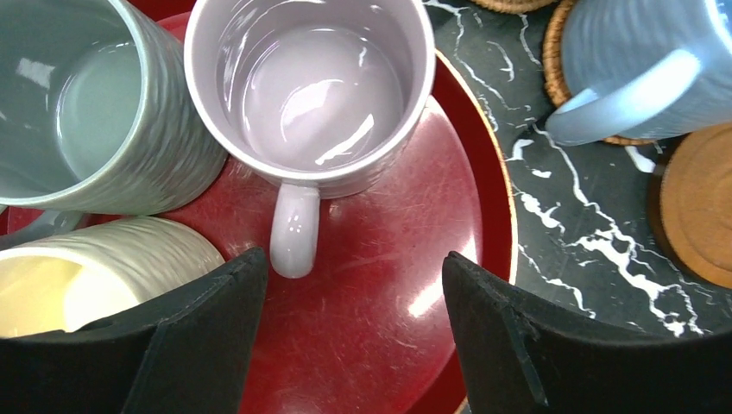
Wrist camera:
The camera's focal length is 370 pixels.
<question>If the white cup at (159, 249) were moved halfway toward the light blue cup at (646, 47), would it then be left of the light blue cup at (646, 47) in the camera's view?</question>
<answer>yes</answer>
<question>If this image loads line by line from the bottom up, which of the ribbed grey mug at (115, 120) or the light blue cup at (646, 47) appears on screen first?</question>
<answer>the ribbed grey mug</answer>
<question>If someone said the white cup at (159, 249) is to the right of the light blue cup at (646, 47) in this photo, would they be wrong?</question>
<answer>yes</answer>
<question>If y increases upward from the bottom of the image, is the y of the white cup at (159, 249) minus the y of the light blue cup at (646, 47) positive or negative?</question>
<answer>negative</answer>
